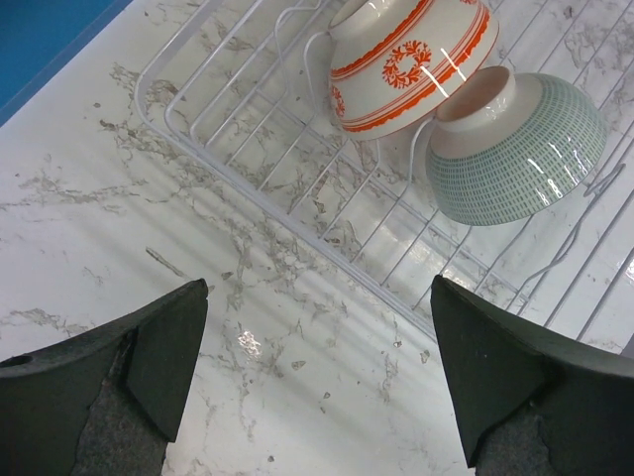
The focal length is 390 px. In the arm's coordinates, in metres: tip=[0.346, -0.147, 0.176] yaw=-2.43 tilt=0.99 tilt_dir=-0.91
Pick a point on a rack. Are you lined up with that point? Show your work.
Rack: pixel (256, 123)
Spot straight below the gripper: (307, 284)
Offset right in the picture ≈ -0.041 m
Offset up in the picture ≈ 0.130 m
Picture right, in the arm's axes = (cos(yaw), sin(yaw)) = (cos(-2.43), sin(-2.43)) = (-0.757, -0.653)
Picture up, in the arm's axes = (-sin(yaw), cos(yaw)) = (0.653, -0.757)
Move = offset right × picture right + offset up × picture up = -0.041 × (-0.757, -0.653) + 0.130 × (0.653, -0.757) = (0.116, -0.072) m
Goal = tip + move = (0.346, -0.147) + (0.116, -0.072) = (0.462, -0.219) m
Length of the move = √(0.116² + (-0.072)²) = 0.137 m
Lined up (within 0.02 m)? 0.137 ≥ 0.02, so no
